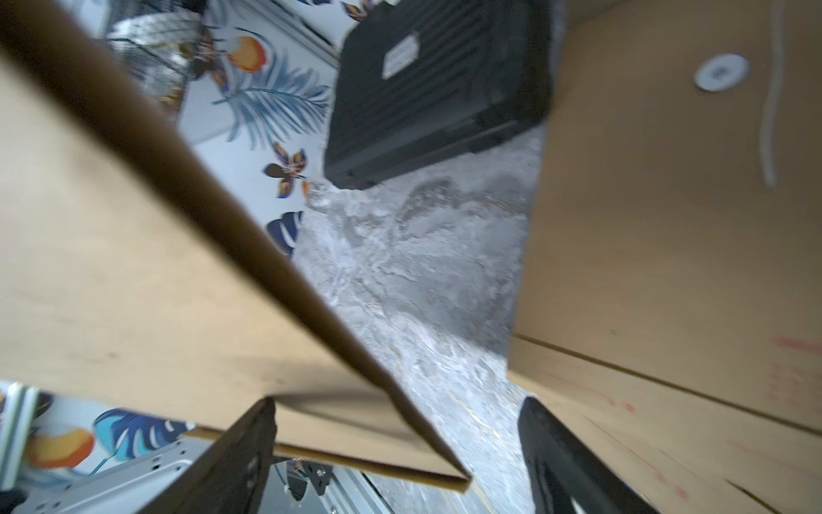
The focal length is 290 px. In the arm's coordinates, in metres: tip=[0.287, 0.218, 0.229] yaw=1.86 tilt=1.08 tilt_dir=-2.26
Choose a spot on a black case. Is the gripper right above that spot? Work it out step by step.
Black case: at (469, 95)
Where the gripper would land: (589, 388)
Offset right in the image ~ -0.034 m
Offset up in the image ~ 0.255 m
Image right, in the arm's axes = (cos(yaw), sin(yaw)) = (cos(1.86), sin(1.86)) = (-0.285, 0.958)
Image up, in the arm's axes = (-sin(yaw), cos(yaw)) = (-0.958, -0.285)
Move = offset right * image right + offset up * image up = -0.034 * (-0.285, 0.958) + 0.255 * (-0.958, -0.285) = (-0.235, -0.105) m
Goal = tip + move = (0.287, 0.218) + (-0.235, -0.105) = (0.052, 0.113) m
Distance to move = sqrt((-0.235)**2 + (-0.105)**2) = 0.257 m
Lined up (within 0.02 m)? 0.257 >= 0.02, so no
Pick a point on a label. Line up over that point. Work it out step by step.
Label: at (403, 54)
Where the gripper would land: (589, 388)
Offset right in the image ~ -0.120 m
Offset up in the image ~ 0.385 m
Image right, in the arm's axes = (cos(yaw), sin(yaw)) = (cos(1.86), sin(1.86)) = (-0.285, 0.958)
Image up, in the arm's axes = (-sin(yaw), cos(yaw)) = (-0.958, -0.285)
Move = offset right * image right + offset up * image up = -0.120 * (-0.285, 0.958) + 0.385 * (-0.958, -0.285) = (-0.335, -0.225) m
Goal = tip + move = (0.287, 0.218) + (-0.335, -0.225) = (-0.048, -0.007) m
Distance to move = sqrt((-0.335)**2 + (-0.225)**2) = 0.404 m
Lined up to begin with (within 0.02 m)? 0.404 >= 0.02, so no
